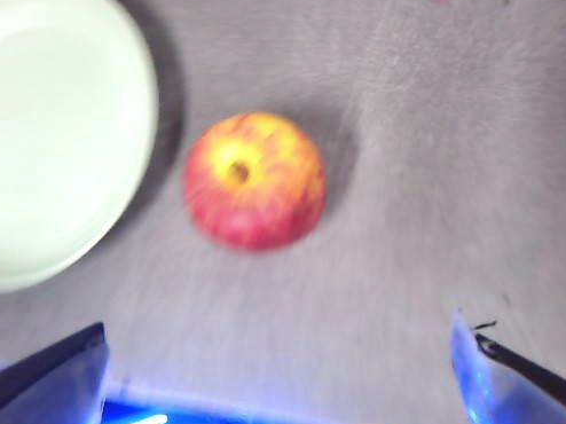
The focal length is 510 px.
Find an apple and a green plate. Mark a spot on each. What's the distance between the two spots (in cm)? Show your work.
Apple: at (254, 179), depth ≈ 25.1 cm
Green plate: at (18, 125), depth ≈ 35.2 cm
Difference across the image ≈ 17.2 cm
Depth difference = 35.2 − 25.1 = 10.1 cm
Distance = √(difference across the image² + depth difference²) = √(17.2² + 10.1²) = 19.9 cm
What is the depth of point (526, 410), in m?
0.100
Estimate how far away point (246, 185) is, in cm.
25.2
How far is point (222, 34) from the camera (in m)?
0.329
